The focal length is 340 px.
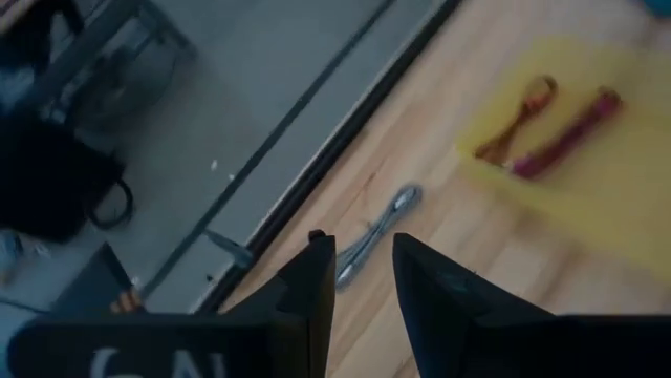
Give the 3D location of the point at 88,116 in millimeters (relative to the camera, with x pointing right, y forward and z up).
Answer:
(-1976, 2656, 604)

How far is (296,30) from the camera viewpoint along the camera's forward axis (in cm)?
231.4

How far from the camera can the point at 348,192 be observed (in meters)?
0.482

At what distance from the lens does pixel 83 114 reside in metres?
2.619

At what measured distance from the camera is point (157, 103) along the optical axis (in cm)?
254.0

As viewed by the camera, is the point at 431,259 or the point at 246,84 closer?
the point at 431,259

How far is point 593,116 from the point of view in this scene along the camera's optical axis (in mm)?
393

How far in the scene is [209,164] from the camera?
2023 mm

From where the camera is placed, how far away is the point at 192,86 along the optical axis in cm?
247.2

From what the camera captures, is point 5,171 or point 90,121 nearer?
point 5,171

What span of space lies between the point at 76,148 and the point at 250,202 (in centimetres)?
123.8

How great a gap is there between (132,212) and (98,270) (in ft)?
1.236

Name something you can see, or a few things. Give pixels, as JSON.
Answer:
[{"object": "grey cable", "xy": [373, 231]}]

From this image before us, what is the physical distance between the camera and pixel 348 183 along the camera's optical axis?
1.607 ft

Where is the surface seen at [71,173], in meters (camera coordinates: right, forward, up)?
(-1.636, 2.060, 0.115)

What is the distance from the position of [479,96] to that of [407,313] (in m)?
0.456

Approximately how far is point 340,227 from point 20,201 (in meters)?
2.280
